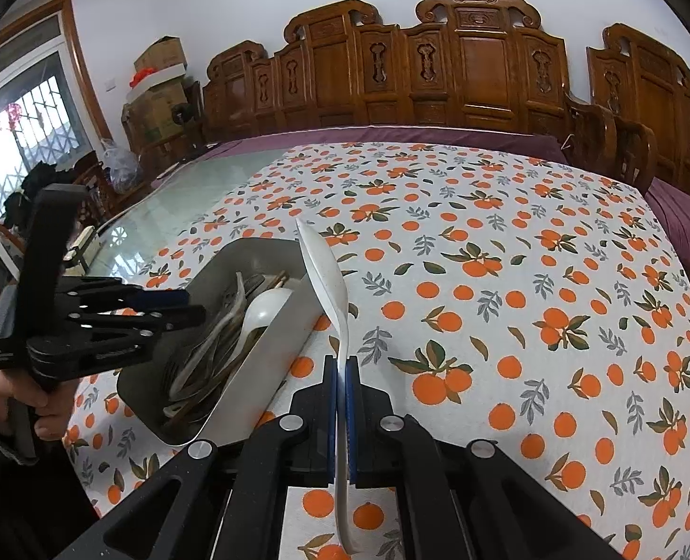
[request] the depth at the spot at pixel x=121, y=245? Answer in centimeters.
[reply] The spot at pixel x=121, y=245 sits about 56.3cm away.
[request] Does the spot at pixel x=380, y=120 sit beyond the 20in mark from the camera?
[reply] Yes.
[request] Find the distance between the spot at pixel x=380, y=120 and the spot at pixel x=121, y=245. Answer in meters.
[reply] It comes to 1.132m.
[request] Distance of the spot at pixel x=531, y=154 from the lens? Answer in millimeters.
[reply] It's about 760mm away.
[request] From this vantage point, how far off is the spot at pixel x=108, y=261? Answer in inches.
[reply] About 20.7in from the camera.
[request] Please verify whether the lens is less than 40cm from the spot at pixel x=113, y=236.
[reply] No.
